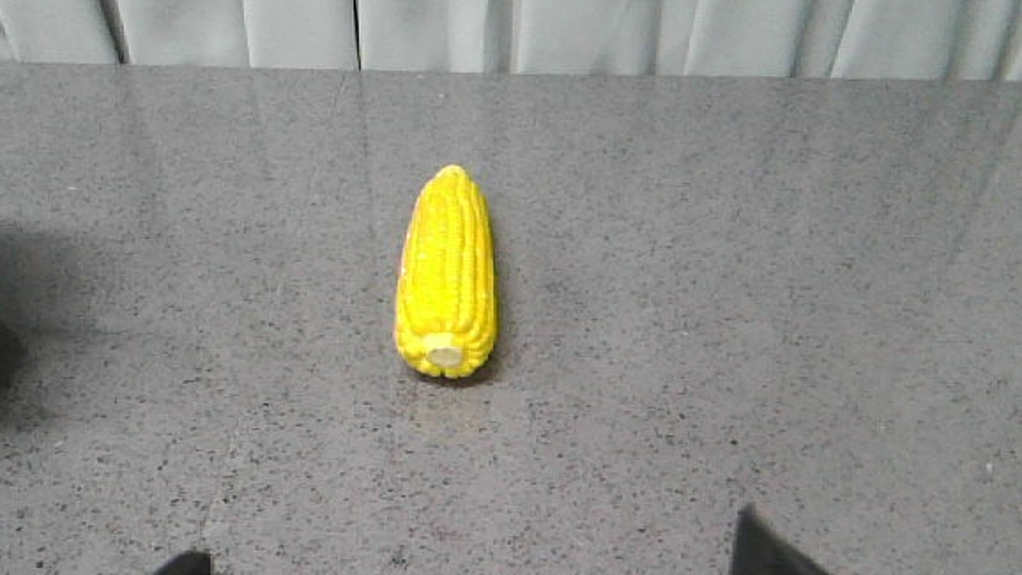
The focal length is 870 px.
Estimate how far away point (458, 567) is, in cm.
35.9
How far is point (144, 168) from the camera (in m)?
0.601
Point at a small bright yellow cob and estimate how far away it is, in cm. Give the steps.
Location: (448, 291)
Opposite edges: (400, 271), (492, 271)
Apparent span = 492 - 400 = 92 px
Physical span ≈ 4.8 cm
Depth = focal length · physical span / apparent span = 870 · 4.8 / 92 = 45.4 cm
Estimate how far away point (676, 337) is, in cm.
47.1
